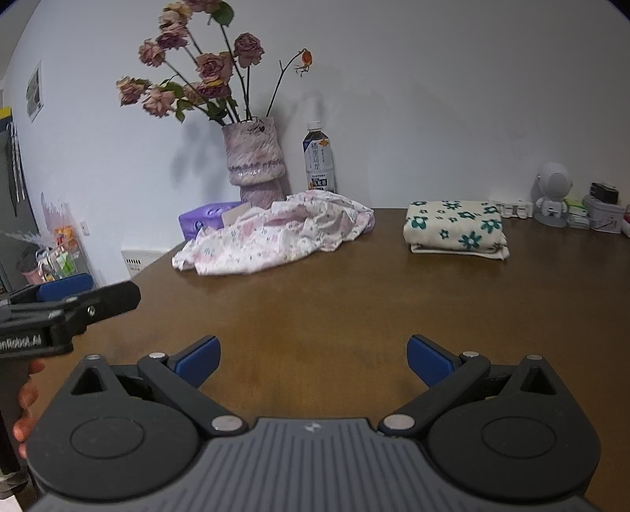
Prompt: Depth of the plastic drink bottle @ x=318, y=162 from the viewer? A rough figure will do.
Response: about 0.61 meters

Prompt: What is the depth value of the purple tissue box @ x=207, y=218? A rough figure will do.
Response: about 0.56 meters

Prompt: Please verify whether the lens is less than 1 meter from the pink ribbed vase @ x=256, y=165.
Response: yep

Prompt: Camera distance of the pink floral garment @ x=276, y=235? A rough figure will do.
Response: about 0.50 meters

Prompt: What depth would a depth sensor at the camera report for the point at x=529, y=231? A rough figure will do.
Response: about 0.46 meters

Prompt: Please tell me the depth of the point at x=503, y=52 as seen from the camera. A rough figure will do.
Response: about 0.40 meters

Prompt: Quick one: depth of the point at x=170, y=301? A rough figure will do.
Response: about 0.41 meters

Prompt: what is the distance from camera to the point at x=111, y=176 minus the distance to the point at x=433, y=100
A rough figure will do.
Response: about 0.48 meters

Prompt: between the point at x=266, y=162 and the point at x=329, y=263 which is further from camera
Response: the point at x=266, y=162

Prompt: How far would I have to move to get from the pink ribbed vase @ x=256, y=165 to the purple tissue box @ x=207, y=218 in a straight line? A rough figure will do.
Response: about 0.17 meters

